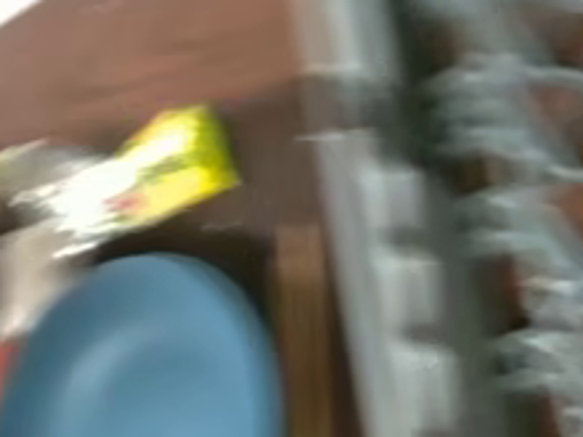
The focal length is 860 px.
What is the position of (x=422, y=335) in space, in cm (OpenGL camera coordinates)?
(4.7, -4.3, -31.2)

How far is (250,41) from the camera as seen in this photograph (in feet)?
1.74

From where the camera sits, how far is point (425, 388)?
0.30 meters

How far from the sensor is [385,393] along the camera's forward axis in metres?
0.28

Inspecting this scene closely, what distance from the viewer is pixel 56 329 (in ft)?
1.55

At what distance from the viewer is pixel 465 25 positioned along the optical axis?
1.401ft

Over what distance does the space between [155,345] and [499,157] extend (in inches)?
8.17

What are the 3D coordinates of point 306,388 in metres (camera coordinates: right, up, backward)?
(0.007, -0.082, -0.411)

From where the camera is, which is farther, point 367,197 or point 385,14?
point 385,14

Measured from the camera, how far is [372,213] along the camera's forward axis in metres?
0.32

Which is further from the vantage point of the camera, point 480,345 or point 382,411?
point 480,345

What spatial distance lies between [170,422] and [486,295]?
0.18m

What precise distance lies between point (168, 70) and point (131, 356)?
19.4cm

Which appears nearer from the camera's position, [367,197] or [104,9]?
[367,197]

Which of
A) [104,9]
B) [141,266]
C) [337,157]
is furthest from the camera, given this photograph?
[104,9]

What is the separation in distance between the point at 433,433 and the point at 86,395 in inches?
10.12

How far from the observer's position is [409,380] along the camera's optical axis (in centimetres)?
28.9

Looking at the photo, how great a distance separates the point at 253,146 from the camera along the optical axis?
0.49 meters

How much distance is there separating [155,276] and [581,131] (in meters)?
0.21

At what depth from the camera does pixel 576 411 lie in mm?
331

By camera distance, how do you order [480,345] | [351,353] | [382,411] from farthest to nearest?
[351,353] > [480,345] > [382,411]

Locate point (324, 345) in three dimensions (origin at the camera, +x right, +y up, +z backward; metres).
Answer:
(0.016, -0.062, -0.415)

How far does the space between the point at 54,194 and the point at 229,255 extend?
12.7 centimetres
